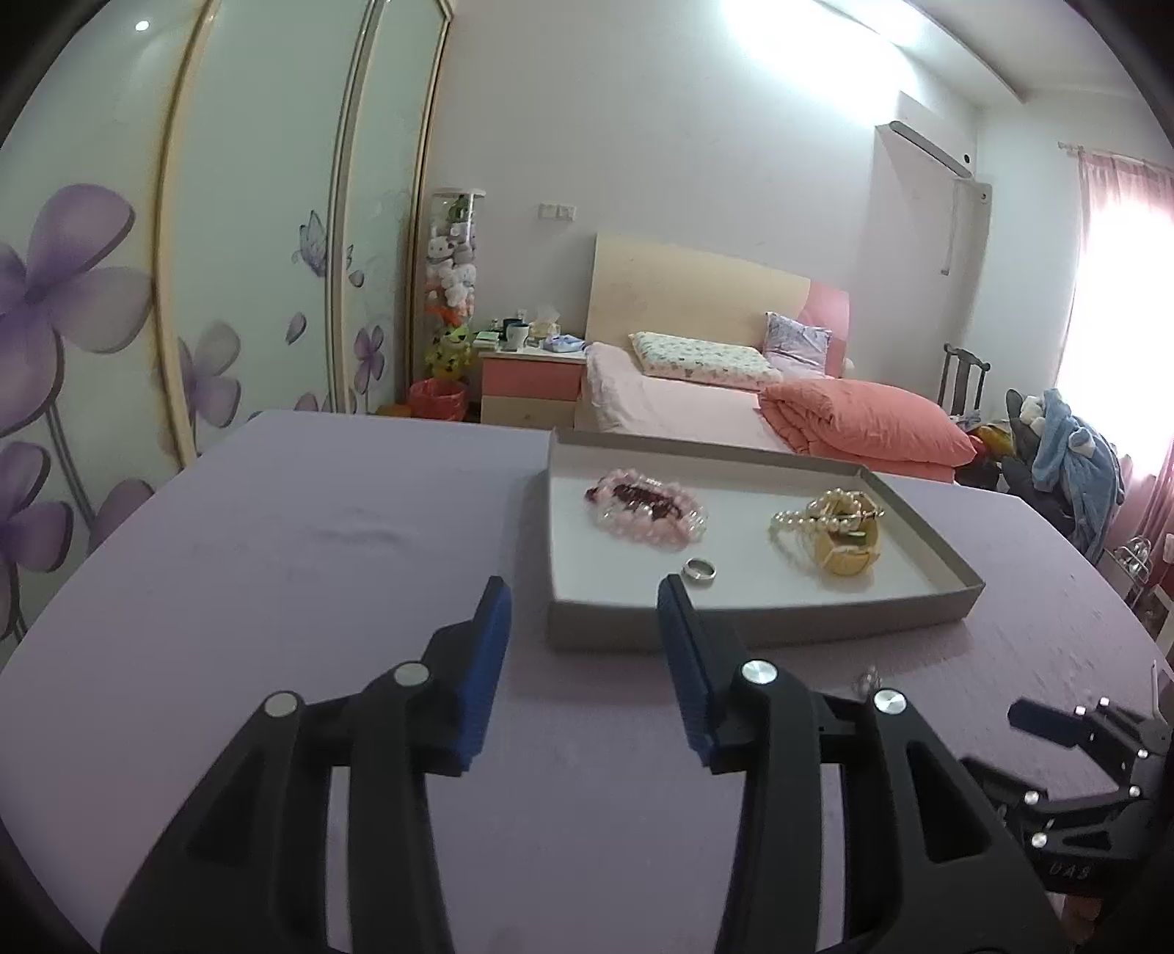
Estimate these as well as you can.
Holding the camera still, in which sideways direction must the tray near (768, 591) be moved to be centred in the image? Left.
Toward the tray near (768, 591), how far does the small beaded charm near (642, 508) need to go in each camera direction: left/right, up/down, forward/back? Right: 3.1 inches, down: 2.1 inches, back: 2.0 inches.
